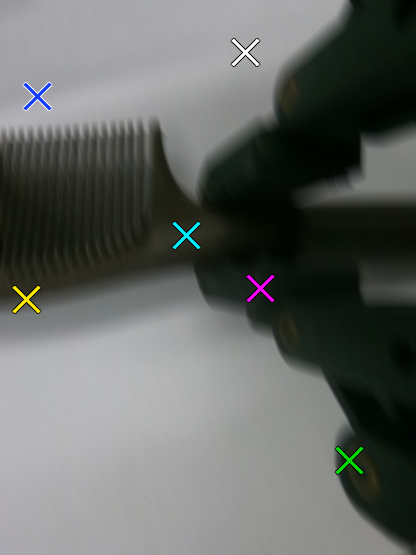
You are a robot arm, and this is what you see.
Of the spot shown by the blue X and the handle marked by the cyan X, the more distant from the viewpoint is the spot shown by the blue X.
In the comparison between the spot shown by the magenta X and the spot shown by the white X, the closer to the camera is the spot shown by the magenta X.
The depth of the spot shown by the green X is 5.9 centimeters.
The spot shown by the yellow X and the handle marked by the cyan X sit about 4.2 centimeters from each other.
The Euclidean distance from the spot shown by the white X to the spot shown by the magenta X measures 9.5 centimeters.
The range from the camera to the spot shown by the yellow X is 9.3 centimeters.
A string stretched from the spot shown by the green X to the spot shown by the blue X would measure 13.6 centimeters.
